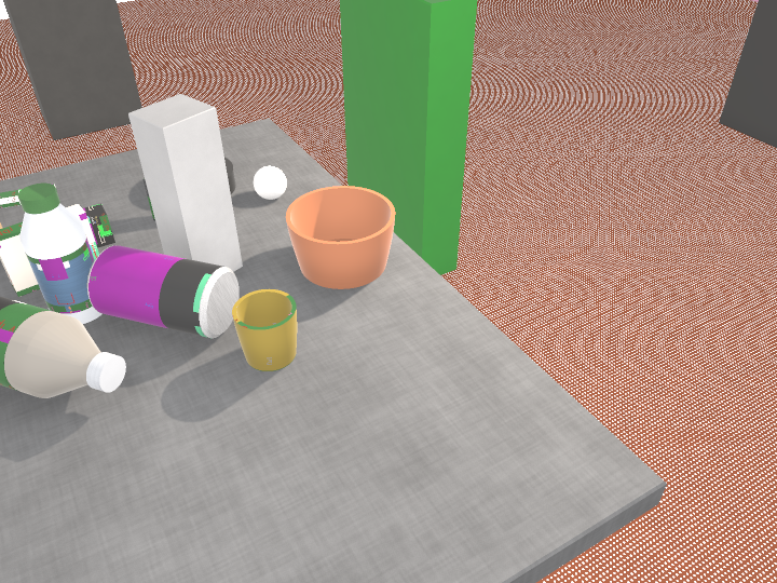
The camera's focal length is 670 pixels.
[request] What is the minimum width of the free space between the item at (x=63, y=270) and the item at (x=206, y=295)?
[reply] 0.6 cm
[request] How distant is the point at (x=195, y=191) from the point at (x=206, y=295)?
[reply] 10.5 cm
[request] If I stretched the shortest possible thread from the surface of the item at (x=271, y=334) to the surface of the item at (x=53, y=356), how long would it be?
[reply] 9.2 cm
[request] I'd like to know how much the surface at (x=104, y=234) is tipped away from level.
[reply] 90 deg
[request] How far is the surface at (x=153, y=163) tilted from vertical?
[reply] 0 deg
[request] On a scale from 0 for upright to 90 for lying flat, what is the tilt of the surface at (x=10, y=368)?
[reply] 21 deg
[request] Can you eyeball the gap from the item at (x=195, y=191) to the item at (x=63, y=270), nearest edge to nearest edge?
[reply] 6.5 cm
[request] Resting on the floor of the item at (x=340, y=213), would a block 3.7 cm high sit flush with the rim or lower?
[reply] Yep
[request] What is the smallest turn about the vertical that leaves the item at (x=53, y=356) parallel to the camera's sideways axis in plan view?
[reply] 21 deg
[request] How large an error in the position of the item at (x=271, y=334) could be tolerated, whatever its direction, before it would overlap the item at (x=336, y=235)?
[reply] 6.9 cm
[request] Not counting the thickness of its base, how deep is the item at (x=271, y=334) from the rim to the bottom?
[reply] 4.7 cm
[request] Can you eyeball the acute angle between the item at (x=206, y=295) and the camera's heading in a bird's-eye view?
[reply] 73 deg
